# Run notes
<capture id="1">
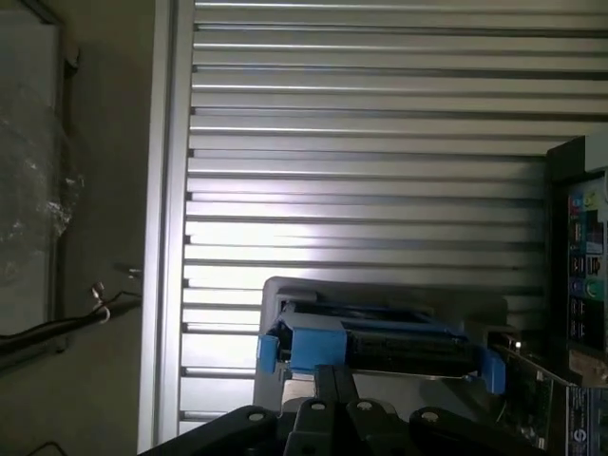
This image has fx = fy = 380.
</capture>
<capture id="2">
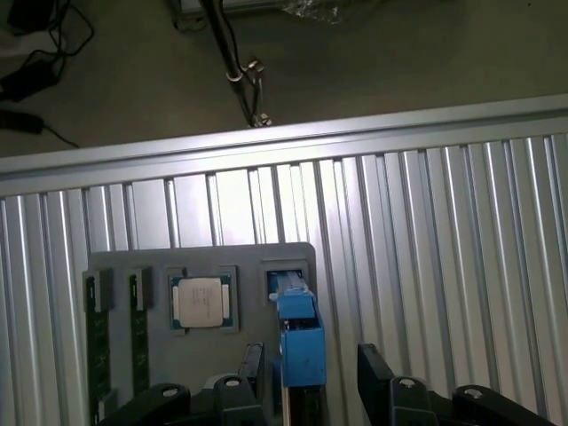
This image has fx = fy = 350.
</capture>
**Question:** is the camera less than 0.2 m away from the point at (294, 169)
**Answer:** Nope

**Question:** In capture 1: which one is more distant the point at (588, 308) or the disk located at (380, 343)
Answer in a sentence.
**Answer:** Between the point at (588, 308) and the disk located at (380, 343), the one lying at greater depth is the point at (588, 308).

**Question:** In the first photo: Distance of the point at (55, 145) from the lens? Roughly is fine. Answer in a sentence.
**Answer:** Along the camera's viewing axis, the point at (55, 145) is 1.07 m out.

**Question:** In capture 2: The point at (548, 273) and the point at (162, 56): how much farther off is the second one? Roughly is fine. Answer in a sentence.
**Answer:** How much farther the point at (162, 56) is than the point at (548, 273) from the camera: 0.86 m.

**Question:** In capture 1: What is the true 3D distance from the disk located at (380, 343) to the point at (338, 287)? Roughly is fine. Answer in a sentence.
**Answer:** A string stretched from the disk located at (380, 343) to the point at (338, 287) would measure 0.15 m.

